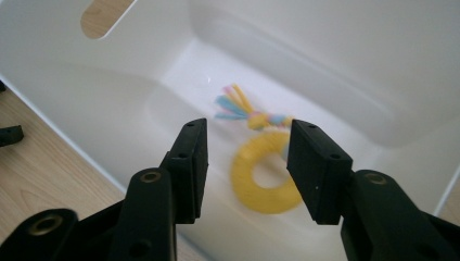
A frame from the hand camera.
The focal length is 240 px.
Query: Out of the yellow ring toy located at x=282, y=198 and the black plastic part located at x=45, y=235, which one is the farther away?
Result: yellow ring toy
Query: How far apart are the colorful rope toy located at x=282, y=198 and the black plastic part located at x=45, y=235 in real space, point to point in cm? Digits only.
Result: 17.6
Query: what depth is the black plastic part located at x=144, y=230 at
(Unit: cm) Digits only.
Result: 6.3
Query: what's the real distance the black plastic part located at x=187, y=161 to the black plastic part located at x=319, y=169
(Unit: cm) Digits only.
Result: 5.2
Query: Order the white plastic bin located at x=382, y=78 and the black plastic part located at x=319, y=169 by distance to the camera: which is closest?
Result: black plastic part
